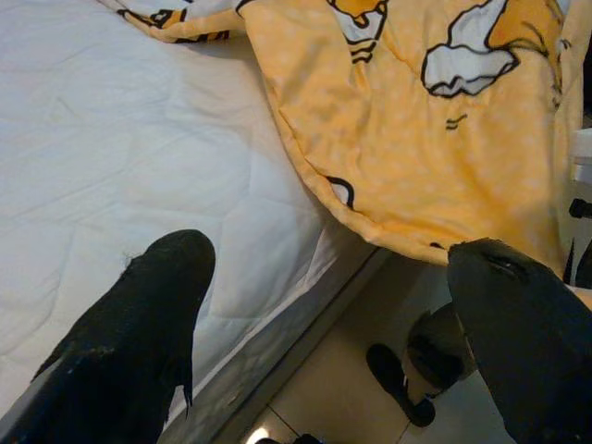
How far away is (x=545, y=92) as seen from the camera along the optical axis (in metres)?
0.38

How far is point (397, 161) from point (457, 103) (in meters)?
0.12

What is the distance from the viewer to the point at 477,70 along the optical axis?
432mm

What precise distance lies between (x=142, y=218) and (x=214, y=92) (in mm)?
169

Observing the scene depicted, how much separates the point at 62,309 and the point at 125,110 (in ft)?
0.69

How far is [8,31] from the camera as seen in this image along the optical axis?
445 mm

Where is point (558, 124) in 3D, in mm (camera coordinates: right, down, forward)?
(245, -99, 360)

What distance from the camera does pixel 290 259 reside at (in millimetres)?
375

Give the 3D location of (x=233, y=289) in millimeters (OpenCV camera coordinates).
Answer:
(-60, 56, 338)

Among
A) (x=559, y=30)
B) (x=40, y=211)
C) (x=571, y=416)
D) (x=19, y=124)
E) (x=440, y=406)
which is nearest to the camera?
(x=571, y=416)

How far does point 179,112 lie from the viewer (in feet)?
1.30

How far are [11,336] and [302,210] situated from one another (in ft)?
0.84

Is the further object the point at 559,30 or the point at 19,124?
the point at 559,30

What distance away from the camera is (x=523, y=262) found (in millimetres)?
80

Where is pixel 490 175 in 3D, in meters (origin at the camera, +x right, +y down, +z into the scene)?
(0.178, -0.049, 0.354)

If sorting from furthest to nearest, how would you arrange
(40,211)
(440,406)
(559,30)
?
(440,406), (559,30), (40,211)

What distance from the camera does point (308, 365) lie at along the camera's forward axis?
0.86 meters

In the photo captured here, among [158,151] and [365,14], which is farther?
[365,14]

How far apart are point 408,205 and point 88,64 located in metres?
0.39

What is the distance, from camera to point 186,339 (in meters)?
0.08

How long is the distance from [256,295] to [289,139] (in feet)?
0.51

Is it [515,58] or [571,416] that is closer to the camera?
[571,416]

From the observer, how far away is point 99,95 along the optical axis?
0.40m
